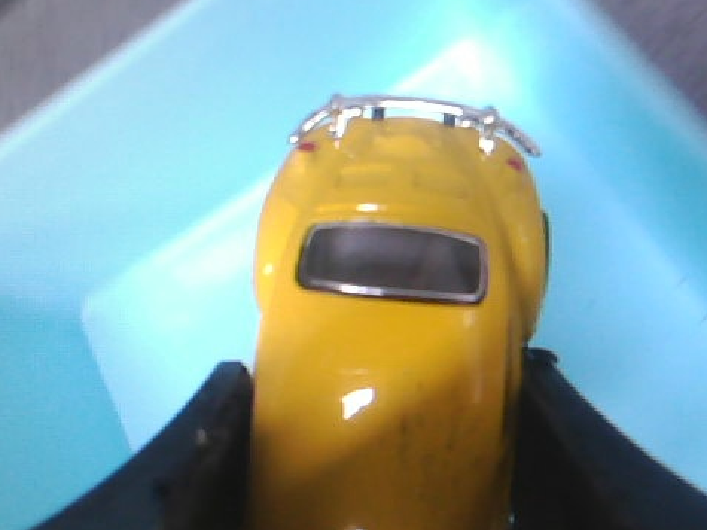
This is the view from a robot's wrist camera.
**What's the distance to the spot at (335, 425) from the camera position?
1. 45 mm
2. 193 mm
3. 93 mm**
3. 93 mm

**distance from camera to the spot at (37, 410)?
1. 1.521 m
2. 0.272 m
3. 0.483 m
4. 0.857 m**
2. 0.272 m

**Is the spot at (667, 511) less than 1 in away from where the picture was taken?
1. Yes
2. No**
2. No

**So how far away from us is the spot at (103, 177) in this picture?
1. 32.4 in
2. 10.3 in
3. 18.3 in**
2. 10.3 in

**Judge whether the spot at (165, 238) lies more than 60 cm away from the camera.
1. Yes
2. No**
2. No

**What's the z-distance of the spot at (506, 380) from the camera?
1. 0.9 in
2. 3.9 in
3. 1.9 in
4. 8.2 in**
2. 3.9 in

